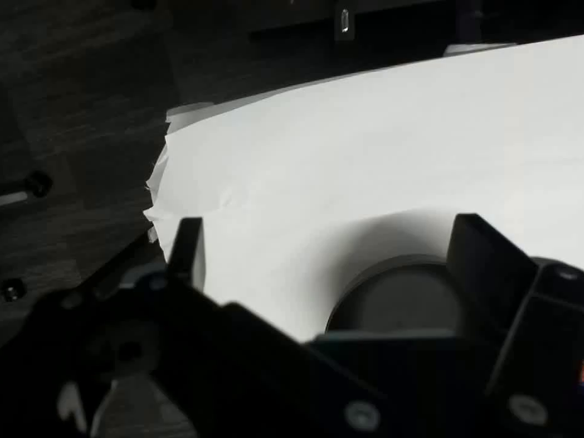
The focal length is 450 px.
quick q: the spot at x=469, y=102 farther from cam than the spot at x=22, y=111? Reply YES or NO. NO
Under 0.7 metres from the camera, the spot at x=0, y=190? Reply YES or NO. NO
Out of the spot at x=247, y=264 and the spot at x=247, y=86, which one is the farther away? spot at x=247, y=86
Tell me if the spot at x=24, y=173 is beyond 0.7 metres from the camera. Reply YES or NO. YES
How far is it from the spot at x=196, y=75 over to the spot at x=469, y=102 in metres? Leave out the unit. 1.00
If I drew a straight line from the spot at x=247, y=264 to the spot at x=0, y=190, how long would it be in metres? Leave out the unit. 1.33
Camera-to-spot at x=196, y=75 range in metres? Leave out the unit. 1.26
